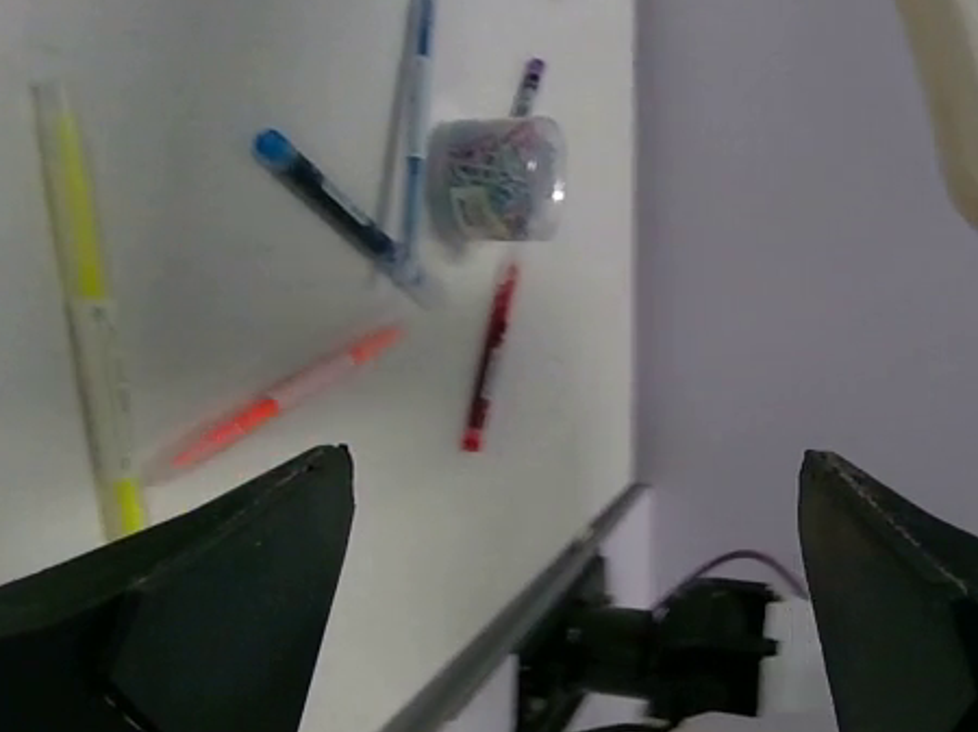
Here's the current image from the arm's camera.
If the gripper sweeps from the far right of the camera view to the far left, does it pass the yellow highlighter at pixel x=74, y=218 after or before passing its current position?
after
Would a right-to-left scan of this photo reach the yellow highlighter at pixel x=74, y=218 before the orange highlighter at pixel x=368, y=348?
no
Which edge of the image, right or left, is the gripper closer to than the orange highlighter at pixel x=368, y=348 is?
right
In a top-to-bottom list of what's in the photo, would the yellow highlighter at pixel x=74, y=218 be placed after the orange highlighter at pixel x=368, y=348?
no
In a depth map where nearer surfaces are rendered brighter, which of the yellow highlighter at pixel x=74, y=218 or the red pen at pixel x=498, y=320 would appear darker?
the red pen
